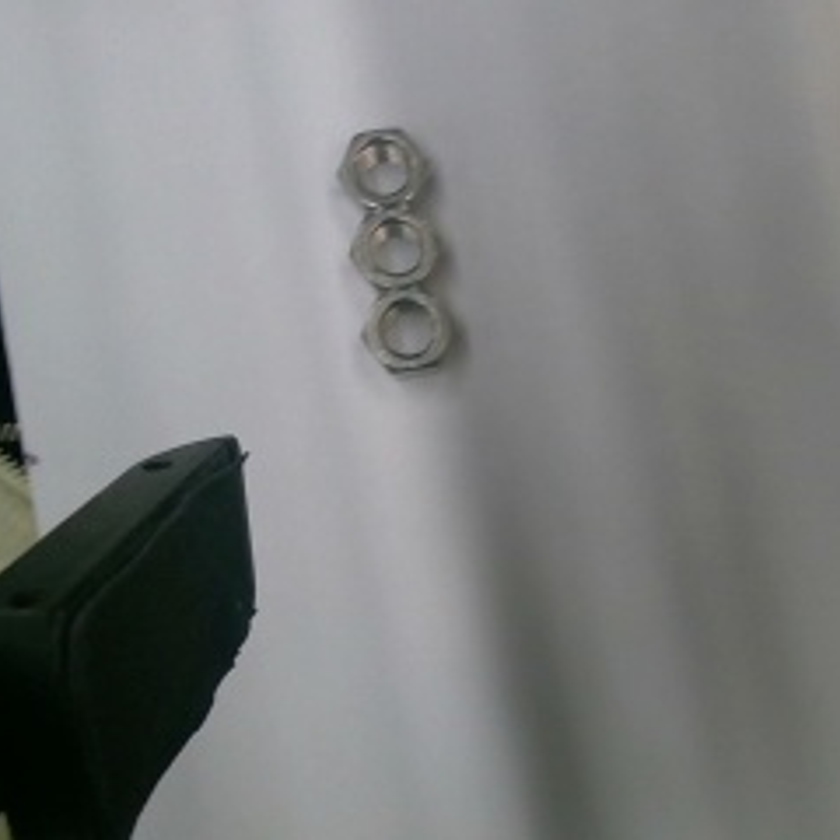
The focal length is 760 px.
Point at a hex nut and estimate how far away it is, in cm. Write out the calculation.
Position in the image: (400, 358)
Edge pixels: (365, 332), (449, 332)
Size in pixels = 449 - 365 = 84 px
Real size: about 2.2 cm
Distance from the camera = focal length * real size / size in pixels = 760 * 2.2 / 84 = 19.9 cm
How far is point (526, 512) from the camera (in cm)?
19.9
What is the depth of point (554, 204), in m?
0.205
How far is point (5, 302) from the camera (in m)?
0.195
